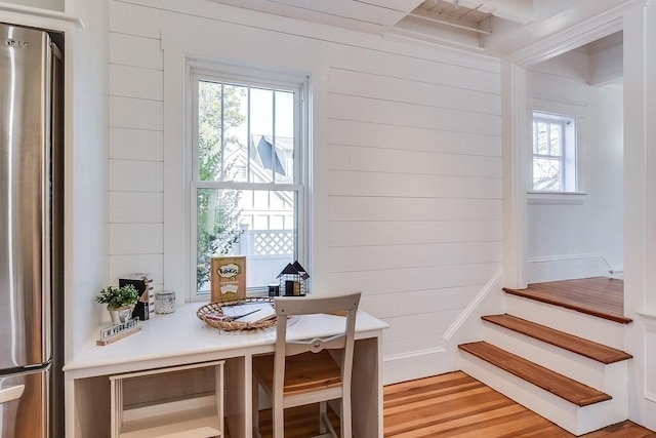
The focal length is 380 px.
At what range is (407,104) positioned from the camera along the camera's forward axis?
9.00 feet

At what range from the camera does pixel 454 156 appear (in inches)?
115

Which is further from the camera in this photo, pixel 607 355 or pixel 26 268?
pixel 607 355

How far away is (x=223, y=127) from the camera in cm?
236

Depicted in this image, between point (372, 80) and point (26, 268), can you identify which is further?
point (372, 80)

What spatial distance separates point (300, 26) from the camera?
95.8 inches

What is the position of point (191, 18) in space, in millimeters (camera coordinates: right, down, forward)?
(-791, -1156, 2172)

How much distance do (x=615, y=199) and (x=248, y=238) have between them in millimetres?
3739

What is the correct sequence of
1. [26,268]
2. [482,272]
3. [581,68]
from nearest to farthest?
[26,268], [482,272], [581,68]

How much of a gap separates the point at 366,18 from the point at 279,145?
0.99m

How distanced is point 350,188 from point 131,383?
5.63ft

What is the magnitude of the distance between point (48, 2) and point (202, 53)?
0.74 meters

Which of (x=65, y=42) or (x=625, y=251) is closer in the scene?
(x=65, y=42)

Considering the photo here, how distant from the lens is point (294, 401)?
1690 millimetres

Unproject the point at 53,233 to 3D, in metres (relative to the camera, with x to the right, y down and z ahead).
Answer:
(-1.07, 0.06, 1.46)

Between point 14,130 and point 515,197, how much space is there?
3.13 m

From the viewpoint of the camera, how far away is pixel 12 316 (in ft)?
4.35

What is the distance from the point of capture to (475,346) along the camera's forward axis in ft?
9.64

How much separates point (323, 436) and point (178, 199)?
5.00 ft

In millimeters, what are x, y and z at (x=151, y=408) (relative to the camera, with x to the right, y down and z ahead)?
(-878, 942, 1865)

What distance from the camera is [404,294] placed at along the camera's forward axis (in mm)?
2740

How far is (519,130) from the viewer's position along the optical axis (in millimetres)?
3051

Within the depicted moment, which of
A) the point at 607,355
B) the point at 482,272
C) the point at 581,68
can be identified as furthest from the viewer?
the point at 581,68
